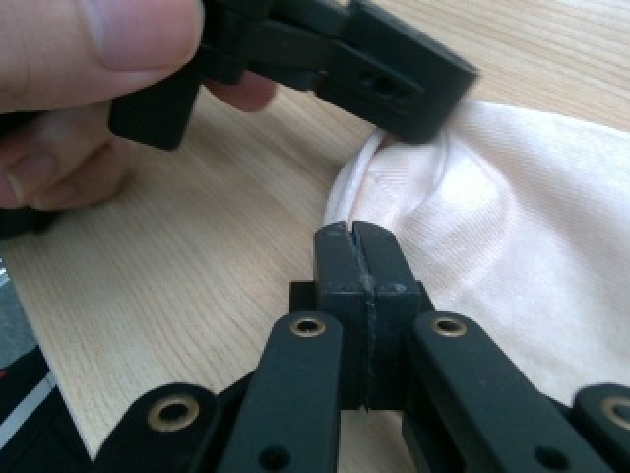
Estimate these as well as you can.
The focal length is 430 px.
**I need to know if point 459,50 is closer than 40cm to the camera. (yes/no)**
yes

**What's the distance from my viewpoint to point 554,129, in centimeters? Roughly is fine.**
Depth: 11cm.

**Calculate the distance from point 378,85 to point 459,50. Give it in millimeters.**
Roughly 65mm in a straight line.

